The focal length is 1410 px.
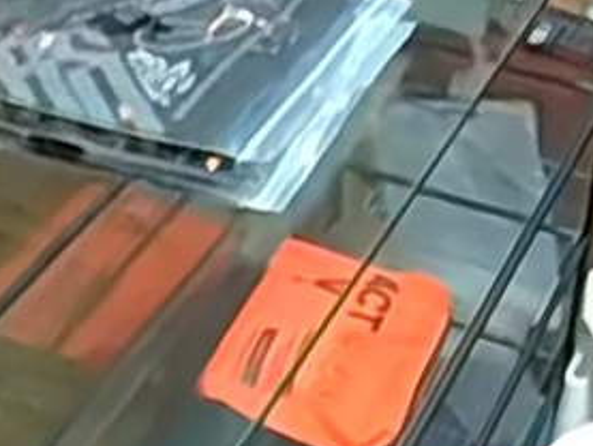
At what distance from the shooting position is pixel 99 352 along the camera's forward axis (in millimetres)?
1495

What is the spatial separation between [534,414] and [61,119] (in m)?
1.123

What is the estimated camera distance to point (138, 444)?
1291 millimetres

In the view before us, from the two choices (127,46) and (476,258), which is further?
(476,258)

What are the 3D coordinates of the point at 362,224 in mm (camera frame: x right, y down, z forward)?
(78, 1, 1655)

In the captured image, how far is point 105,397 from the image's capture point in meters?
1.308

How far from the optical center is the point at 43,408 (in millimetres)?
2250

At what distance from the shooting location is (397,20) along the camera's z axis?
0.816 meters

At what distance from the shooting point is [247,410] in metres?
1.425

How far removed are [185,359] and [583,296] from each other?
0.487 metres

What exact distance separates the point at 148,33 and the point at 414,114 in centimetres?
92.0

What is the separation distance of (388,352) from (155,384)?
26.9cm

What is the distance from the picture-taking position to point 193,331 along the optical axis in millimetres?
1420

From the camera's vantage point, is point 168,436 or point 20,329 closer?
point 168,436

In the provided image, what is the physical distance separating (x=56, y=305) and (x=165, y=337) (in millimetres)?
143

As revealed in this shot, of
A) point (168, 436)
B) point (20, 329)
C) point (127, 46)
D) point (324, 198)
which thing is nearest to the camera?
point (127, 46)

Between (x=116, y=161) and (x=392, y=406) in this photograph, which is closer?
(x=116, y=161)

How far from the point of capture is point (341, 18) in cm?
80.1

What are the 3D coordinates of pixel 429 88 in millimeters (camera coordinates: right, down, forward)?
(155, -155, 1656)

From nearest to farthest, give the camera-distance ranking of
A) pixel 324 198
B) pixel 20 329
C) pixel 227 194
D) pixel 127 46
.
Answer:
pixel 227 194 → pixel 127 46 → pixel 20 329 → pixel 324 198

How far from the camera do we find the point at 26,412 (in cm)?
224.3

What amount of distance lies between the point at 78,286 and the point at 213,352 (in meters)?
0.161

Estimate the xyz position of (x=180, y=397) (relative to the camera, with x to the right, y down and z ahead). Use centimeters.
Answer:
(-11.1, 16.7, 135.9)
